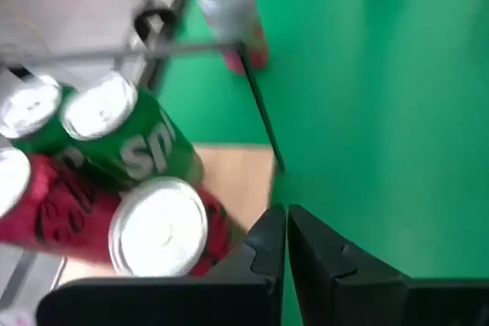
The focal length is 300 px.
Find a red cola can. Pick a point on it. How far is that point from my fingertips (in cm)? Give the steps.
Where the fingertips would meet: pixel (285, 216), depth: about 11.0 cm
Red cola can: pixel (35, 208), depth: about 19.0 cm
Ahead = object depth - fingertip depth = 19.0 - 11.0 = 8.0 cm
Right of the fingertips: about -15.5 cm
Down from the fingertips: about 1.0 cm
Straight-line distance = sqrt(ahead^2 + right^2 + down^2) = sqrt(8.0^2 + (-15.5)^2 + 1.0^2) = 17.5 cm
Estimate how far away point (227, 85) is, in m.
0.41
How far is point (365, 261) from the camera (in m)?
0.06
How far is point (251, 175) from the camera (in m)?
0.29
